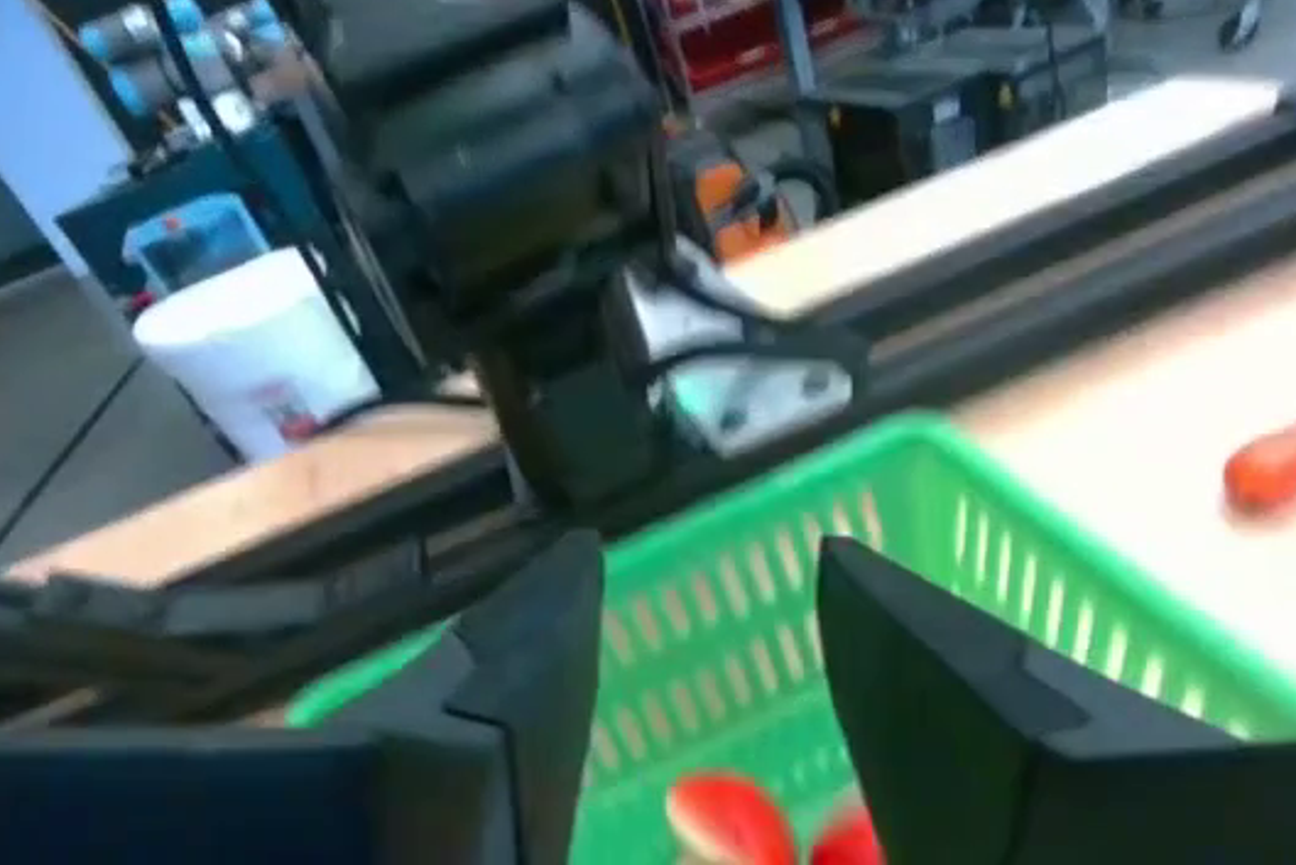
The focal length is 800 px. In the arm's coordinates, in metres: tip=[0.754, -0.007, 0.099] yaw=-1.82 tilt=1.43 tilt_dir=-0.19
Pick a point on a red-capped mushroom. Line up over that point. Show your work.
Red-capped mushroom: at (726, 819)
Where the gripper would land: (830, 824)
Error right in the picture ≈ -0.018 m
Error up in the picture ≈ 0.006 m
Picture right, in the arm's axes = (cos(yaw), sin(yaw)) = (cos(-1.82), sin(-1.82)) = (-0.247, -0.969)
Picture up, in the arm's axes = (-sin(yaw), cos(yaw)) = (0.969, -0.247)
Move = error right · picture right + error up · picture up = -0.018 · (-0.247, -0.969) + 0.006 · (0.969, -0.247) = (0.010, 0.016) m
Goal = tip + move = (0.754, -0.007) + (0.010, 0.016) = (0.764, 0.009) m
Length of the move = √(0.010² + 0.016²) = 0.019 m
Lined up before moving (within 0.02 m)? 0.019 < 0.02, so yes
